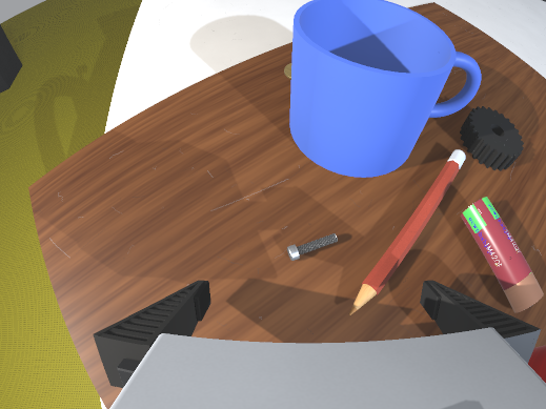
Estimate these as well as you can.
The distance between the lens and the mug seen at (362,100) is 13.3 cm.
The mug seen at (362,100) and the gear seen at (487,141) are 11.7 cm apart.
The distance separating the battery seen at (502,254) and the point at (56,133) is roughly 201.2 cm.
